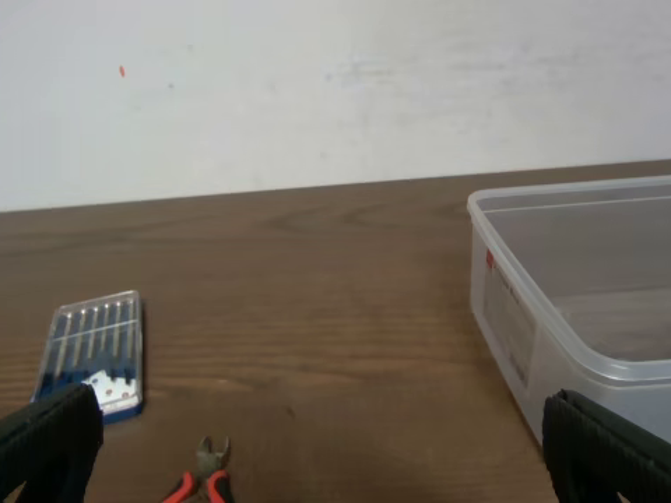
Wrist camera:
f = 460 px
Looking down the gripper's axis, the fingertips are behind the container at 619,263 by 255 mm.
The lateral offset of the container at 619,263 from the gripper fingertips is 241 mm to the right.
Relative to the camera, the drill-bit case at 94,340 sits at a depth of 362 mm.
To line the gripper up with the drill-bit case at 94,340, it needs to move 184 mm to the left.
